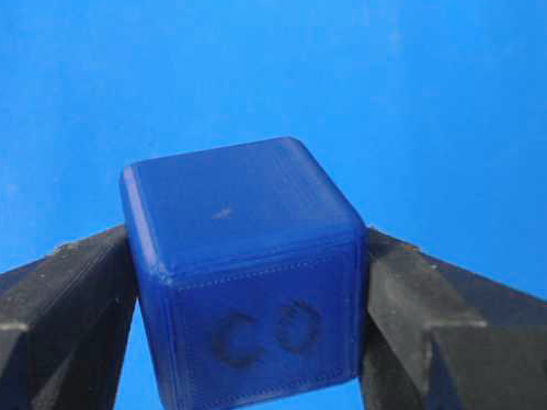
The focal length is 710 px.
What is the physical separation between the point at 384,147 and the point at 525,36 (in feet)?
0.331

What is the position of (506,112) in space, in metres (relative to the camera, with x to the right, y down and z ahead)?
(0.116, -0.046, 0.360)

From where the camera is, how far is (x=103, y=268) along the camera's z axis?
0.401ft

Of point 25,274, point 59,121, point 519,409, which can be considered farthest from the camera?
point 59,121

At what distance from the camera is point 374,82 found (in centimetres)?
35.2

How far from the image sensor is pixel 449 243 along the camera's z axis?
0.338 meters

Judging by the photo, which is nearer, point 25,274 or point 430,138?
point 25,274

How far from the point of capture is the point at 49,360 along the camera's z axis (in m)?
0.099

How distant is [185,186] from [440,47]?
0.260 m

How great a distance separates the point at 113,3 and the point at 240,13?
0.201ft

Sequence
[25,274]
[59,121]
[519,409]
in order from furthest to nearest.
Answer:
[59,121], [25,274], [519,409]

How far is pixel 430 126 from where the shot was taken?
1.152 ft

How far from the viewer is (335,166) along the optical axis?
0.338m

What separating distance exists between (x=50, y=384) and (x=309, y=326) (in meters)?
0.044

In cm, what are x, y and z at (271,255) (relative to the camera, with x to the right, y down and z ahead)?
(0.0, 0.8, 11.8)

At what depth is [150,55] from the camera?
0.335 meters

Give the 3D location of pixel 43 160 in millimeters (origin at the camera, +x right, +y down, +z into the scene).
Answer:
(-103, -20, 315)

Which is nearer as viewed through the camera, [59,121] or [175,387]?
[175,387]

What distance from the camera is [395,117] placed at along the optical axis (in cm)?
34.9

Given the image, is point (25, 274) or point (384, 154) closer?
point (25, 274)

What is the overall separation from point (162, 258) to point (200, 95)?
229 mm

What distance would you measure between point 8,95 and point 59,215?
61mm

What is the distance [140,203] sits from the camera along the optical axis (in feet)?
0.427
